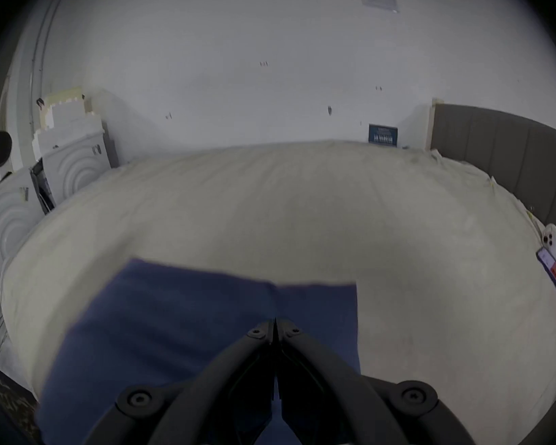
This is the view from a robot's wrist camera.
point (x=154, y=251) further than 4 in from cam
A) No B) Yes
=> B)
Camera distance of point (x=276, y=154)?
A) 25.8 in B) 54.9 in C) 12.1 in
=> A)
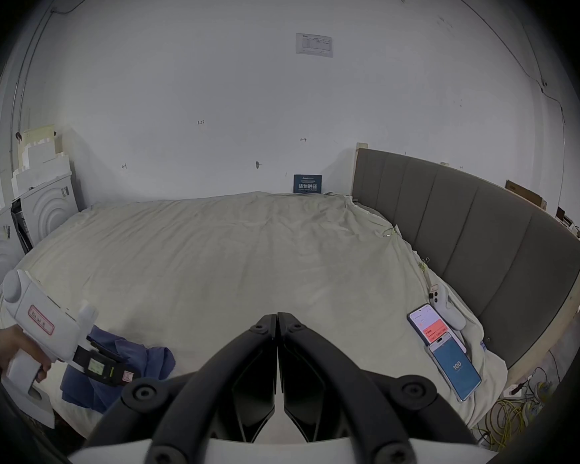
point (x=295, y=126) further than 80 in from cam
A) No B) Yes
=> A)
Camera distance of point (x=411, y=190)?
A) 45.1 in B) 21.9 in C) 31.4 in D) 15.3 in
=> B)
